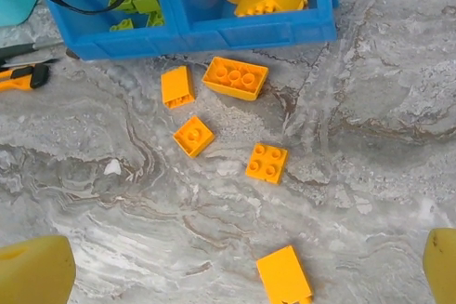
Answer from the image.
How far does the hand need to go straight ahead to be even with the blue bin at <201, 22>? 12 inches
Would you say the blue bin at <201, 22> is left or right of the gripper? left
